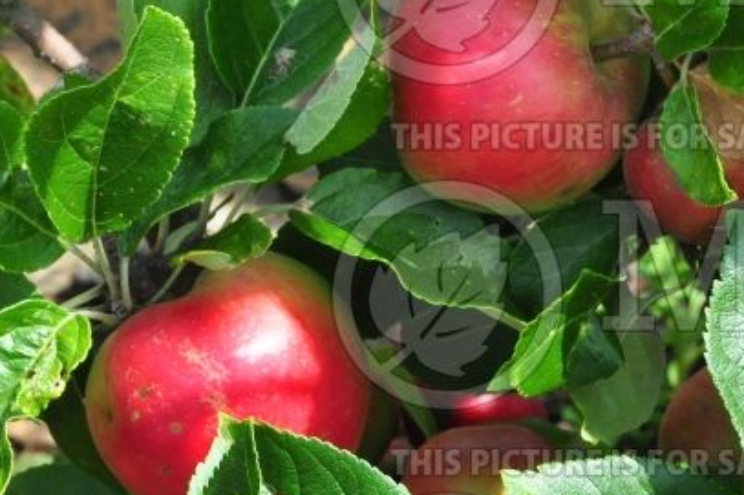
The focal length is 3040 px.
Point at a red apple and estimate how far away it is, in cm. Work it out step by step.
Location: (223, 371)
Endpoints: (92, 430), (340, 327)
Apparent size = sqrt((340 - 92)^2 + (430 - 327)^2) = 269 px
Real size ≈ 6.6 cm
Distance from the camera = focal length * real size / apparent size = 3040 * 6.6 / 269 = 74.6 cm
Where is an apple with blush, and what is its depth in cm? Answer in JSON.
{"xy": [509, 77], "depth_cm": 74.7}
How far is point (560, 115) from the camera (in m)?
0.751
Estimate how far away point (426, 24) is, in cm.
75.9
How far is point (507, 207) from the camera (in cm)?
76.8
